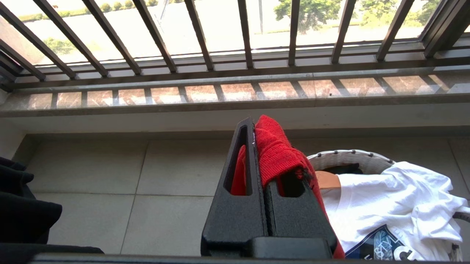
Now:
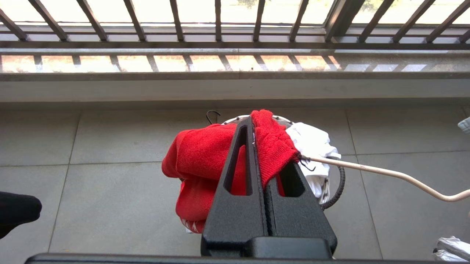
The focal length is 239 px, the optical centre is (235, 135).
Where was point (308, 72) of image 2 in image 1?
[402, 96]
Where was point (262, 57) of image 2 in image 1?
[342, 81]
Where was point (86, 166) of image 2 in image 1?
[150, 197]
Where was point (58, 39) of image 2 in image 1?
[133, 74]
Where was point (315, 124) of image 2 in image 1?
[408, 157]
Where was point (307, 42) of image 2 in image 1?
[399, 61]
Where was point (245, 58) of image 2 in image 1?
[321, 83]
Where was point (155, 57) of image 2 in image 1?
[222, 86]
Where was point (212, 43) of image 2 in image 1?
[284, 69]
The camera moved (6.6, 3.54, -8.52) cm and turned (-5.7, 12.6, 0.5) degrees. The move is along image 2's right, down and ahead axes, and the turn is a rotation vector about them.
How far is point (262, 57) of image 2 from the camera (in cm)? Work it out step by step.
Match in image 1: (342, 81)
Lens distortion: small
Without the rotation = (342, 81) rotated by (5.7, -12.6, -0.5) degrees = (285, 59)
Disparity in x = 285 - 262 = 23 px
Pixels from centre = 285 - 235 = 50 px
Depth = (focal length × move right - pixels from centre × move ahead) / disparity = (239 × 6.6 - 50 × (-8.52)) / 23 = (1577.4 - (-426)) / 23 = 2003.4 / 23 = 87.1 cm
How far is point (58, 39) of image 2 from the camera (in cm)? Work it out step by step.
Match in image 1: (133, 74)
Lens distortion: small
Without the rotation = (133, 74) rotated by (5.7, -12.6, -0.5) degrees = (57, 39)
Disparity in x = 57 - 58 = -1 px, too small to triangulate
Depth by eye ≈ 78.0 cm
